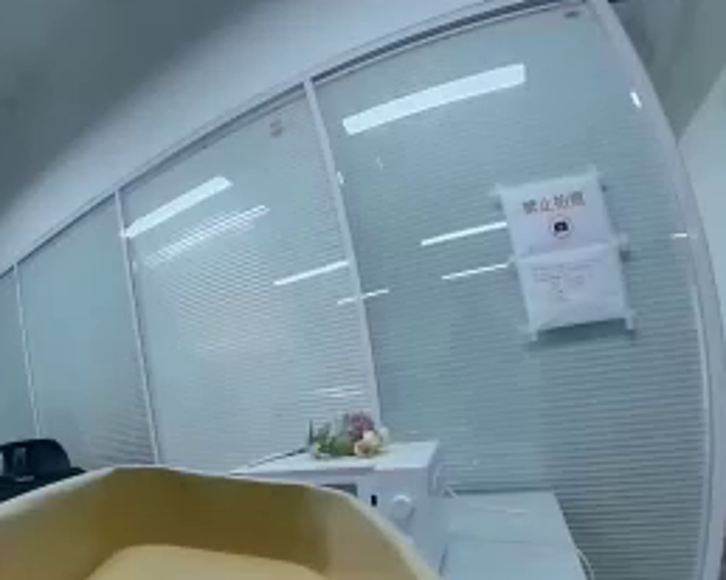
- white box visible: True.
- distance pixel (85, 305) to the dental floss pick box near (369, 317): No dental floss pick box in view.
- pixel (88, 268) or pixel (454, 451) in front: Pixel (454, 451).
